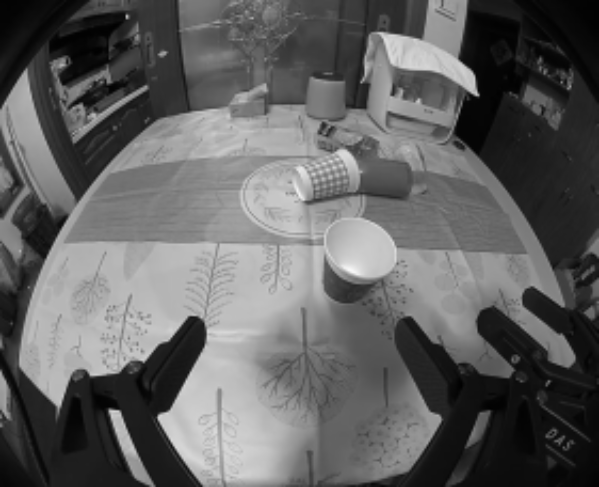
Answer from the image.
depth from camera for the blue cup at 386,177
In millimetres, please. I'd say 326 millimeters.
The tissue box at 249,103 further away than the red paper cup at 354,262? Yep
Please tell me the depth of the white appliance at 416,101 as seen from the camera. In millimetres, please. Estimated at 450 millimeters.
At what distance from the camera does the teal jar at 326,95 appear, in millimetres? That's 503 millimeters.
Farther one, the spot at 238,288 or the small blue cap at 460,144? Farther: the small blue cap at 460,144
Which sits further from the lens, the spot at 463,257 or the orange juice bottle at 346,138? The orange juice bottle at 346,138 is deeper.
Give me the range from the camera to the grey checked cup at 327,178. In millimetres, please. Somewhere near 310 millimeters.
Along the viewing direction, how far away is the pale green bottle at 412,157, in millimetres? That's 357 millimeters.
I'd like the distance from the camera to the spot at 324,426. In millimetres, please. 173 millimeters from the camera.
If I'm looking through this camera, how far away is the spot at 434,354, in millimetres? 74 millimeters from the camera.
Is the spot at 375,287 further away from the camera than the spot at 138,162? Nope
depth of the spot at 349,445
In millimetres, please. Close to 161 millimeters.
